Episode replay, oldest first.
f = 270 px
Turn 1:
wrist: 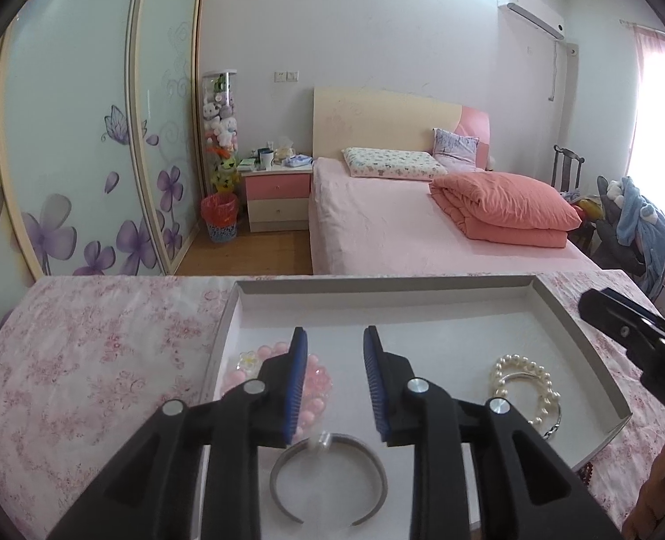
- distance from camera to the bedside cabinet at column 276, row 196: 175.2 centimeters
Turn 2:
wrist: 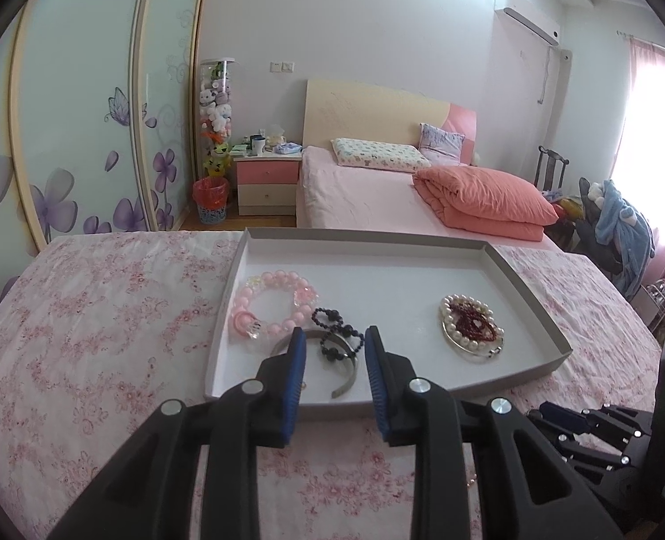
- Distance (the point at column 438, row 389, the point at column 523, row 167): 328.7 centimeters
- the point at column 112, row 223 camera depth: 93.1 centimeters
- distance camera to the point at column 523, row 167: 232.1 centimeters
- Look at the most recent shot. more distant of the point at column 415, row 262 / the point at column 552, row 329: the point at column 415, row 262
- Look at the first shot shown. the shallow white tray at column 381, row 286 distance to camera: 24.5 centimeters
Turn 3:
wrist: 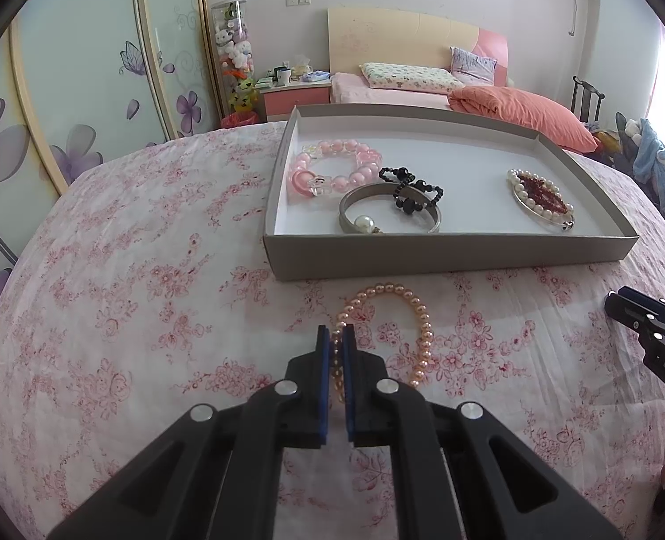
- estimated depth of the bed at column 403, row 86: 134.9 centimeters
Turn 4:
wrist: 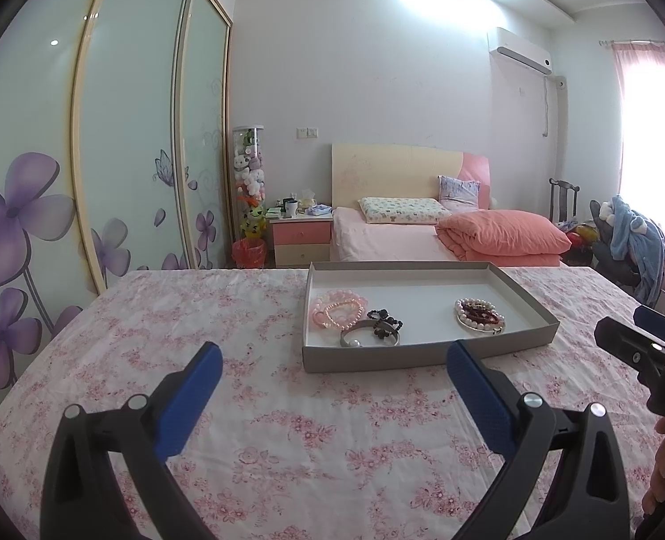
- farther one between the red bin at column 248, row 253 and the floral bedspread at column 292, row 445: the red bin
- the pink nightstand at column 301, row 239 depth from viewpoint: 203.2 centimeters
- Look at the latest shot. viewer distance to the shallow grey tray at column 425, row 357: 25.6 centimeters
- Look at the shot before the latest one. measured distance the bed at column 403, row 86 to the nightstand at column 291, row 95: 72.1 centimeters
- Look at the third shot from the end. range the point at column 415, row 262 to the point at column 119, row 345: 34.4 centimeters
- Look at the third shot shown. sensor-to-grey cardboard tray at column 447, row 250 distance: 13.3 centimeters
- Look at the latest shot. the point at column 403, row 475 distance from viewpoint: 15.5 centimeters
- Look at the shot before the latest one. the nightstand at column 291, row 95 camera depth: 151.5 centimeters
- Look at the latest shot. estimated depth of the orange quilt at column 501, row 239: 112.8 centimeters
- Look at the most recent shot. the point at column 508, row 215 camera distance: 125.5 centimeters
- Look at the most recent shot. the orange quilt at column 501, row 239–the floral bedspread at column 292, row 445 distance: 129.9 centimeters
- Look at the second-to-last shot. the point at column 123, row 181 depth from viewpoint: 25.2 centimeters
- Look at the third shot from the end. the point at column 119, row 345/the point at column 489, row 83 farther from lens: the point at column 489, row 83
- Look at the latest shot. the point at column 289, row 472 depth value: 16.0 centimeters
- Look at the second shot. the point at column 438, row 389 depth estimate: 7.4 centimeters
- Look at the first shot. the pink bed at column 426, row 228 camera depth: 110.0 centimeters
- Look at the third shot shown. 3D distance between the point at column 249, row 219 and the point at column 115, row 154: 107.0 centimeters
